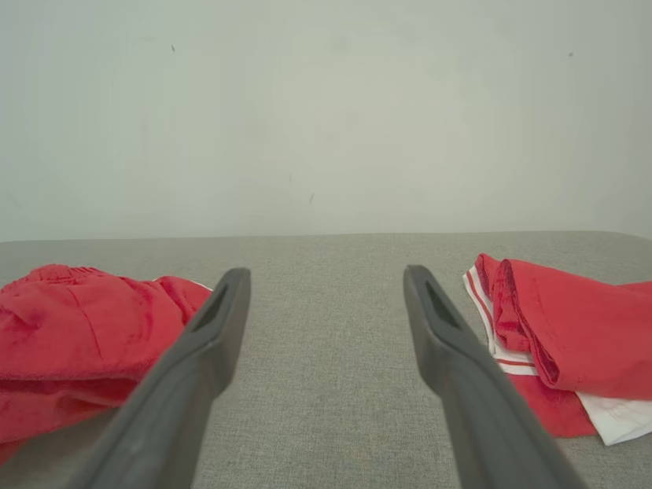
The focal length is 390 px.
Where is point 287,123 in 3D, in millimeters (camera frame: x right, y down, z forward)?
(-59, -189, 610)

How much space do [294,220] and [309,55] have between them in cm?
25.7

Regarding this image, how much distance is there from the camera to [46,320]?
226 mm

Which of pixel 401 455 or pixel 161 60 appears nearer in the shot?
pixel 401 455

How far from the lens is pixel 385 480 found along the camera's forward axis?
8.19 inches

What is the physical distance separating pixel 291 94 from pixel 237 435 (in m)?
0.496

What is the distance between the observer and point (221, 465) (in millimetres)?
225

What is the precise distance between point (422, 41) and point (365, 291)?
1.249 feet

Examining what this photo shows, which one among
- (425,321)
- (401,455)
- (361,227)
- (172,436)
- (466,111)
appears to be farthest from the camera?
(361,227)

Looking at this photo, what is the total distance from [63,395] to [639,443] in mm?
343

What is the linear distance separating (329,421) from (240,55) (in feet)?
1.751

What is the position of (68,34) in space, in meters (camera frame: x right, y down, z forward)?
(-0.395, -0.323, 0.605)

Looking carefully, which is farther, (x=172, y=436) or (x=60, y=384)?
(x=60, y=384)

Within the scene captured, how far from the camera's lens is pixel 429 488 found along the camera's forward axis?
20.2cm

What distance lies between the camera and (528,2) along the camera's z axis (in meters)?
0.500

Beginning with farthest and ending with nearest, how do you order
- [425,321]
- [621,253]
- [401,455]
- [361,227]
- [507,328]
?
[361,227] → [621,253] → [507,328] → [401,455] → [425,321]

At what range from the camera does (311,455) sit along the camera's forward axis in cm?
22.5

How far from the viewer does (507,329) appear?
280 mm

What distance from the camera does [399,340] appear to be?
302 millimetres

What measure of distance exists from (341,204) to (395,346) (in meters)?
0.387

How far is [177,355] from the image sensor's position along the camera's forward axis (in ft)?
0.259

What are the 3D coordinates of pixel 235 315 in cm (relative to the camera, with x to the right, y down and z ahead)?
(-2.2, 1.8, 9.5)

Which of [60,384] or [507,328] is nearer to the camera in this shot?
[60,384]
